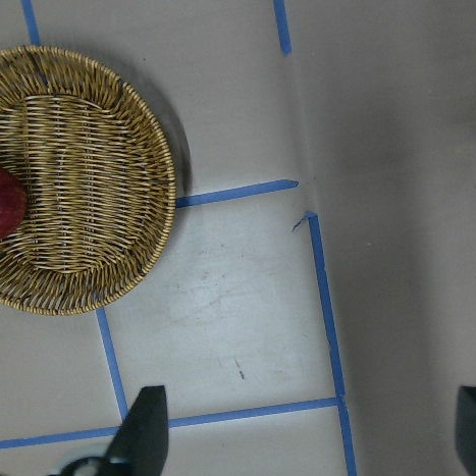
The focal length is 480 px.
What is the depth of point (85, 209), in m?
0.47
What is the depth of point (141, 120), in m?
0.43
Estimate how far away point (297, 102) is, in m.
0.45
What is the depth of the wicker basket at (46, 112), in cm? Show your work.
True span ~ 24.3 cm
Edge pixels: (54, 48), (54, 314)
Span in pixels = 314 - 48 = 266 px
Distance from the camera = focal length * true span / span in pixels = 480 * 24.3 / 266 = 43.8 cm
